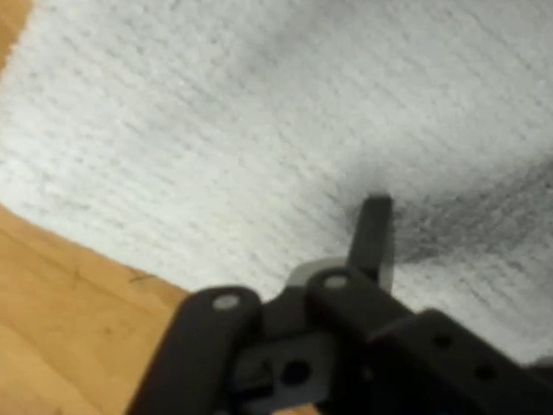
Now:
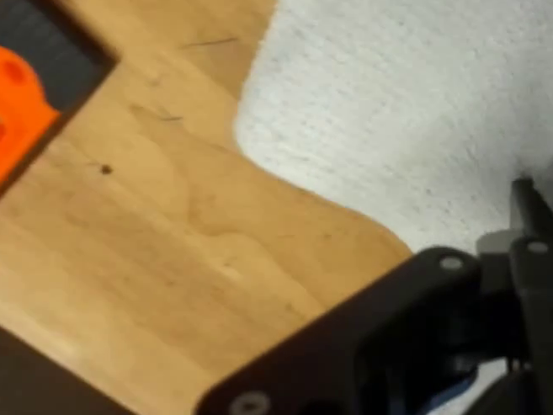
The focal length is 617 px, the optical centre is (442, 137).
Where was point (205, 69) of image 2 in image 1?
out of view
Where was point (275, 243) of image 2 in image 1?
[42, 336]
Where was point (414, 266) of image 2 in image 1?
on the gripper
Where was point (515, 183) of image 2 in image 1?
moved
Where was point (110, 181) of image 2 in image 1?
out of view
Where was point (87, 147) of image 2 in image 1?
out of view
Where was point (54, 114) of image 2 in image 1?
out of view
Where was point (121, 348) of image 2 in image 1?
out of view
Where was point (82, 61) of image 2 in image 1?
out of view
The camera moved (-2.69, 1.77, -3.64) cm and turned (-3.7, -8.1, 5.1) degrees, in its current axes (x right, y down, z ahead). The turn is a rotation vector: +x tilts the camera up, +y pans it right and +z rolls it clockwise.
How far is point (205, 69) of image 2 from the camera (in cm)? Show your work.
In image 1: out of view, so can't triangulate
Estimated depth ≈ 23.0 cm
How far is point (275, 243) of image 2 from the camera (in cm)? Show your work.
In image 1: (42, 336)
Lens distortion: small
With the camera's turn undone = (42, 336) rotated by (3.7, 8.1, -5.1) degrees = (177, 308)
Shift in x = 177 − 275 = -98 px
Pixels from centre = 177 − 442 = -265 px
Depth = (focal length × move right − pixels from centre × move ahead) / shift = (617 × (-2.69) − (-265) × (-3.64)) / (-98) = (-1659.73 − 964.6) / (-98) = -2624.33 / (-98) = 26.8 cm
